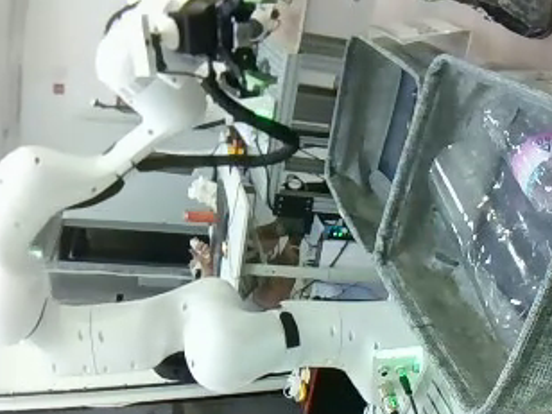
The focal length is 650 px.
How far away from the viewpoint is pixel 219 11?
77.2 centimetres

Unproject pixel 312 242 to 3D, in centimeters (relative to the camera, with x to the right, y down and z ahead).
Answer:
(16.4, 16.0, 291.9)

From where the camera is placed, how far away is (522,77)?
479mm

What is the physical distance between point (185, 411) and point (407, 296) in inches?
149.12

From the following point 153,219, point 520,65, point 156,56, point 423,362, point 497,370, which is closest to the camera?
point 497,370

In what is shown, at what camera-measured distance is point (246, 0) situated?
0.732m

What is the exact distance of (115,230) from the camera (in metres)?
5.669

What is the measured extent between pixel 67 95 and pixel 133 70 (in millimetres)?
5277

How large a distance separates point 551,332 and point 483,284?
0.221 meters

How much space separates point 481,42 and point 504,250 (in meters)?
0.247

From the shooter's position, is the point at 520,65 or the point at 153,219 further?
the point at 153,219

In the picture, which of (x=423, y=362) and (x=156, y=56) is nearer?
(x=156, y=56)

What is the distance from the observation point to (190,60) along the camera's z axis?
82.0 cm

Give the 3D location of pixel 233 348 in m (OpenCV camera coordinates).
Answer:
(-0.066, 0.214, 0.969)

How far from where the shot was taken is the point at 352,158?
958 mm

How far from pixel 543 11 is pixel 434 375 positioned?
63.0 cm

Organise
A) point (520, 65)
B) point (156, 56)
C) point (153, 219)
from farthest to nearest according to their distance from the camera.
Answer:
point (153, 219), point (156, 56), point (520, 65)

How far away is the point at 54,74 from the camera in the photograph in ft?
18.548

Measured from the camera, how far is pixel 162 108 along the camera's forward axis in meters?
0.884

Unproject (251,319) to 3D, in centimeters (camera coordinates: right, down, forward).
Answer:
(-3.9, 17.5, 100.4)

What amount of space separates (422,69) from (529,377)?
1.261ft

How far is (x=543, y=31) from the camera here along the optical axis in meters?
0.551
